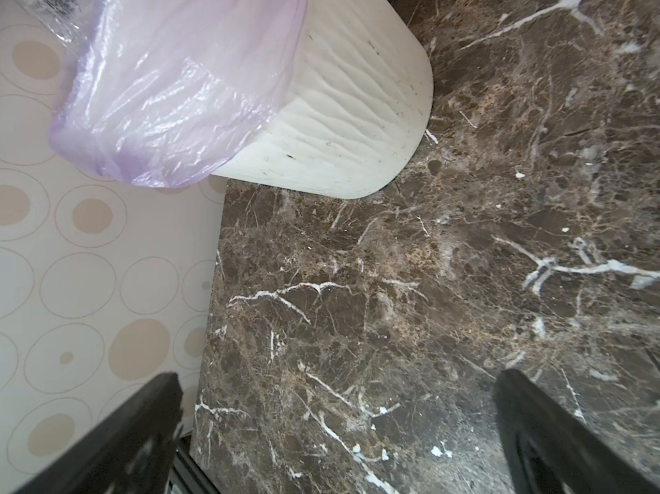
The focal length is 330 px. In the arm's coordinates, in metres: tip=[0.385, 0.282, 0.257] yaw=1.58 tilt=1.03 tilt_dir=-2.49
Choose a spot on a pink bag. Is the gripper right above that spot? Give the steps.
Pink bag: at (175, 82)
Spot straight below the gripper: (549, 334)
Error right in the picture ≈ -0.099 m
Error up in the picture ≈ 0.135 m
Picture right, in the arm's axes = (cos(yaw), sin(yaw)) = (cos(1.58), sin(1.58)) = (-0.009, 1.000)
Picture up, in the arm's axes = (-sin(yaw), cos(yaw)) = (-1.000, -0.009)
Move = error right * picture right + error up * picture up = -0.099 * (-0.009, 1.000) + 0.135 * (-1.000, -0.009) = (-0.134, -0.100) m
Goal = tip + move = (0.385, 0.282) + (-0.134, -0.100) = (0.251, 0.182) m
Distance to move = sqrt((-0.134)^2 + (-0.100)^2) = 0.167 m
Lined up (within 0.02 m)? 0.167 >= 0.02, so no
